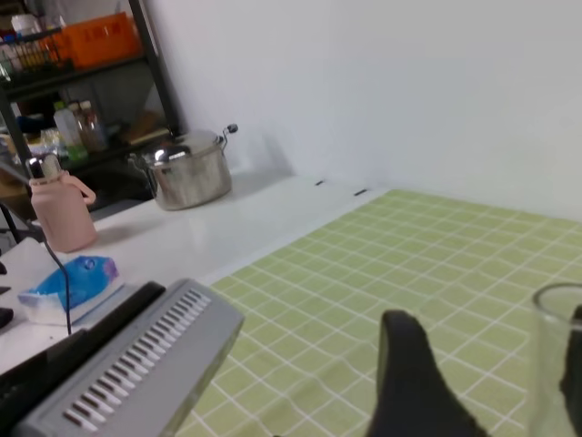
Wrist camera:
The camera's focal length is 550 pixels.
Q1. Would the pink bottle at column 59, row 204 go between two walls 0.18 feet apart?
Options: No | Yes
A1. No

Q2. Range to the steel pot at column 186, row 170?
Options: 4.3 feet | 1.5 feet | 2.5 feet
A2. 4.3 feet

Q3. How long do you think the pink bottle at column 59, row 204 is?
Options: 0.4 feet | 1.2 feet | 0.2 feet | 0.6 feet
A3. 0.6 feet

